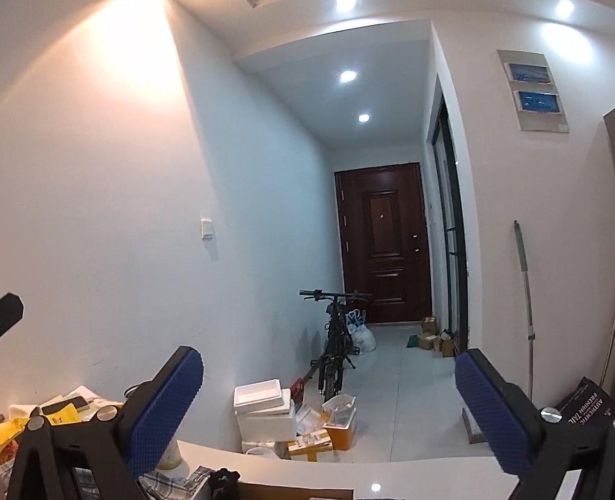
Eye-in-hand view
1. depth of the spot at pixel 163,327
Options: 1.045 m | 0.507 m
1.045 m
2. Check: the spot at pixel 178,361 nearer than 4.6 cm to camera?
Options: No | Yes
No
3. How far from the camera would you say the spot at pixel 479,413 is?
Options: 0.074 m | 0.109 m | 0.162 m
0.074 m
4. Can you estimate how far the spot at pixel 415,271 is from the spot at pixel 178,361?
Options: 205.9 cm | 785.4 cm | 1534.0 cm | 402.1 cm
402.1 cm
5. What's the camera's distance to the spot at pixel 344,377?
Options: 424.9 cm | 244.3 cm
244.3 cm
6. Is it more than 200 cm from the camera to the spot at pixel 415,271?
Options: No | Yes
Yes
